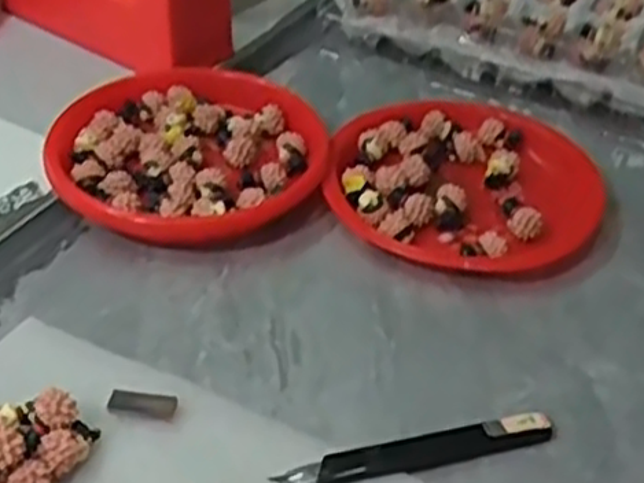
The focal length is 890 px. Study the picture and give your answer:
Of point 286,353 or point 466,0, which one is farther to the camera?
point 466,0

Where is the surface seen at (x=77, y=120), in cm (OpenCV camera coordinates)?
(-17.0, -8.4, 62.4)

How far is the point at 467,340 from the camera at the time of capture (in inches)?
19.86

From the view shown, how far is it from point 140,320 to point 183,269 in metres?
0.050

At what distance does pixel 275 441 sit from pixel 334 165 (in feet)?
0.754

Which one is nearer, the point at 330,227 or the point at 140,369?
the point at 140,369

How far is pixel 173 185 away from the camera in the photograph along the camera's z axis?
576mm

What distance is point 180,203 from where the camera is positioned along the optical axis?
22.08 inches

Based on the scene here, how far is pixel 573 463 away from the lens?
1.449ft

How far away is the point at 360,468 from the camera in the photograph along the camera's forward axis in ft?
1.388

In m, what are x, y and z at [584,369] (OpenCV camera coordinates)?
(0.145, 0.071, 0.489)

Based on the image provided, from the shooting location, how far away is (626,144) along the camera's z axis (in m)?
0.687

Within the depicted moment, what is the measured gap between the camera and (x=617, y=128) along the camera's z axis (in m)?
0.702

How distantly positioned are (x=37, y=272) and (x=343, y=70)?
349 mm

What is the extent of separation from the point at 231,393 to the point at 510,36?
41.9 centimetres

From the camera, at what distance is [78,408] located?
17.69 inches

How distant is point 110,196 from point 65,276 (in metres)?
0.061

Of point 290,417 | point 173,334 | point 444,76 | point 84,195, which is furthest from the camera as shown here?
point 444,76

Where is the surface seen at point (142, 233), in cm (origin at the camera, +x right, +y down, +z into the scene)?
(-11.2, -0.5, 55.8)

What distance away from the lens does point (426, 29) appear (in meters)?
0.759

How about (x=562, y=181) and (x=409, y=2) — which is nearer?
(x=562, y=181)

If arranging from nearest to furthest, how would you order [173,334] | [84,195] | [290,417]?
[290,417]
[173,334]
[84,195]

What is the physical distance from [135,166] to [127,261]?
3.05 inches
